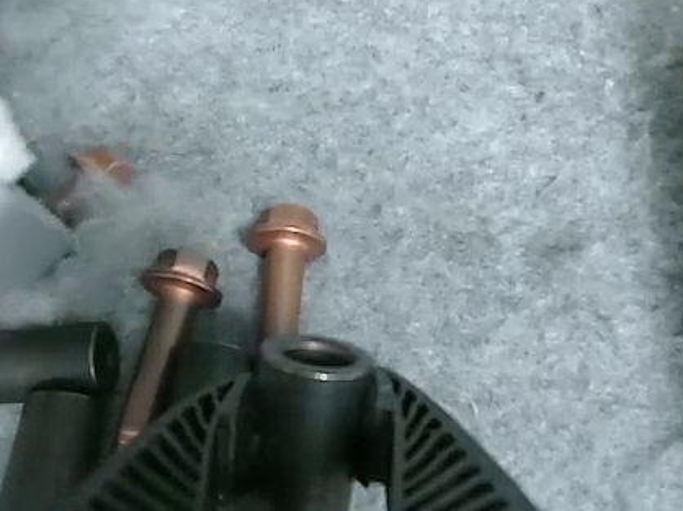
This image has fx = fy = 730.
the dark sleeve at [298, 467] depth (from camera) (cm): 12
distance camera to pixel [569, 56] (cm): 22
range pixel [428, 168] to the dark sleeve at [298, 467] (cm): 10
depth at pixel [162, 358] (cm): 17
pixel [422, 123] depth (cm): 21
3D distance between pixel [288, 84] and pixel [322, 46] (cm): 2
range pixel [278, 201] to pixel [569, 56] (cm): 10
